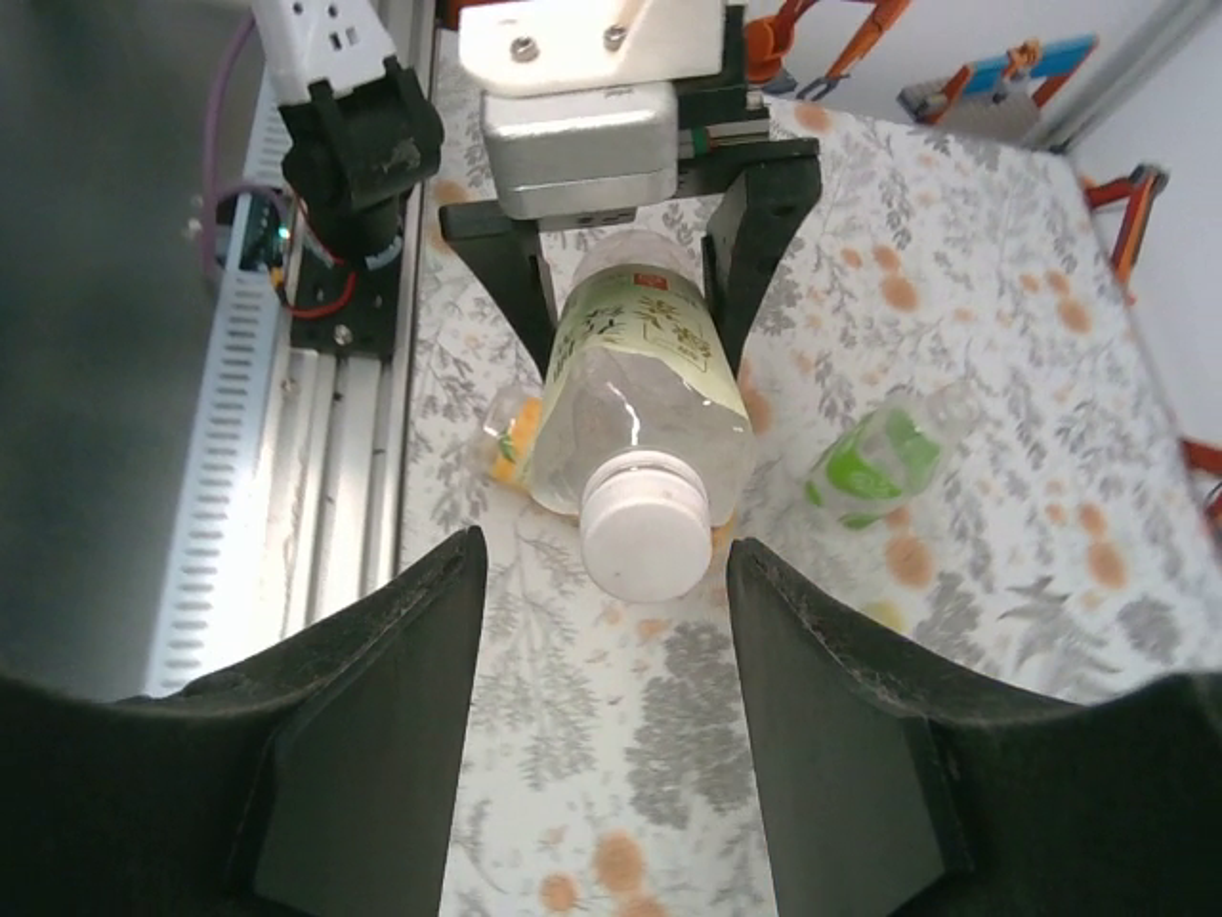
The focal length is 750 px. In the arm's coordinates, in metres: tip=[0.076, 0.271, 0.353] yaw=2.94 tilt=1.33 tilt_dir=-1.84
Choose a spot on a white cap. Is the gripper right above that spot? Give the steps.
White cap: pixel (646, 543)
Spot straight below the gripper: (578, 585)
Offset right in the image ≈ 0.013 m
Offset up in the image ≈ 0.008 m
Image right, in the arm's axes = (cos(yaw), sin(yaw)) = (cos(2.94), sin(2.94)) = (-0.980, 0.200)
Image up, in the arm's axes = (-sin(yaw), cos(yaw)) = (-0.200, -0.980)
Move = offset right · image right + offset up · image up = 0.013 · (-0.980, 0.200) + 0.008 · (-0.200, -0.980) = (-0.014, -0.005) m
Target = tip + move = (0.076, 0.271) + (-0.014, -0.005) = (0.062, 0.266) m
Distance to move = √((-0.014)² + (-0.005)²) = 0.015 m
Lined up (within 0.02 m)? 0.015 < 0.02, so yes
